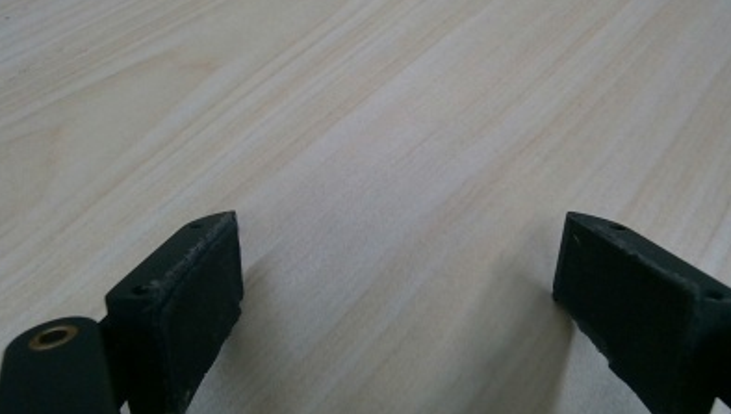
**Question:** In this picture, how far from the camera is the spot at [696, 392]?
Options: 6 cm | 12 cm
**Answer:** 6 cm

**Question:** Measure the spot at [696, 392] to the spot at [451, 364], straight line.
Options: 13 cm | 22 cm | 8 cm | 5 cm
**Answer:** 5 cm

**Question:** Would you say the spot at [279, 400] is behind the spot at [683, 158], depth-wise, from the camera's view?
Options: No | Yes
**Answer:** No

**Question:** Could you figure out which of the spot at [333, 142] and the spot at [282, 270] is farther away?
Options: the spot at [282, 270] | the spot at [333, 142]
**Answer:** the spot at [333, 142]

**Question:** i need the depth for the spot at [451, 364]
Options: 10 cm | 3 cm | 5 cm | 1 cm
**Answer:** 10 cm

